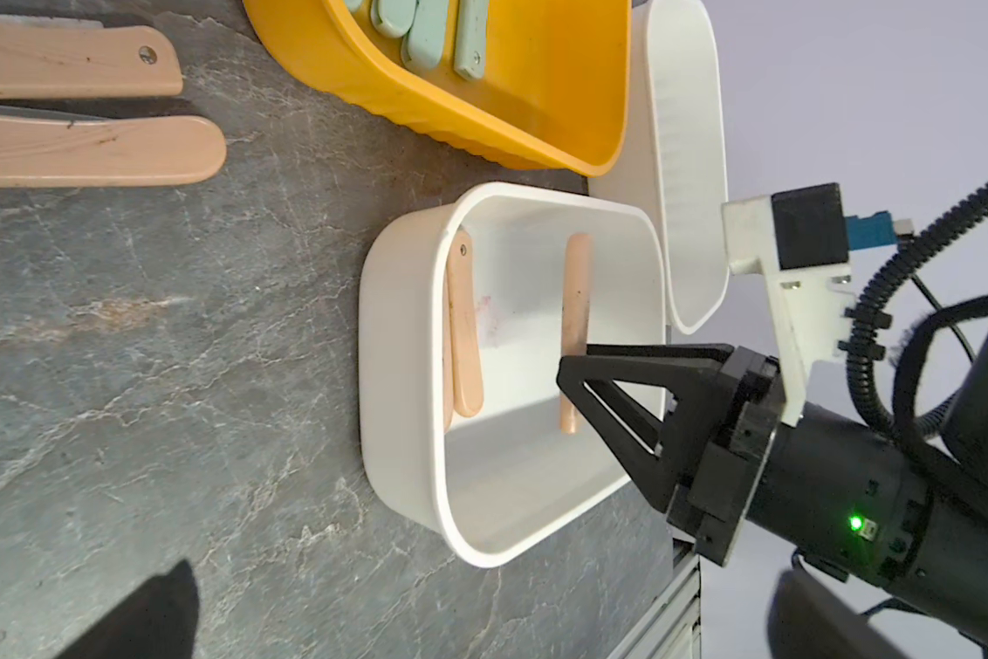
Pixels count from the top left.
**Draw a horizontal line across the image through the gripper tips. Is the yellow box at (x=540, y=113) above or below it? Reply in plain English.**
In the image, the yellow box at (x=540, y=113) is above the gripper tips.

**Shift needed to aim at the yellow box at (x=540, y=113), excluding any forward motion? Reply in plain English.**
5.2 centimeters to the right and 0.0 centimeters up, roughly.

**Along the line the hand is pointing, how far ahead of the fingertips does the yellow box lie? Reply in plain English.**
33.6 centimeters or so.

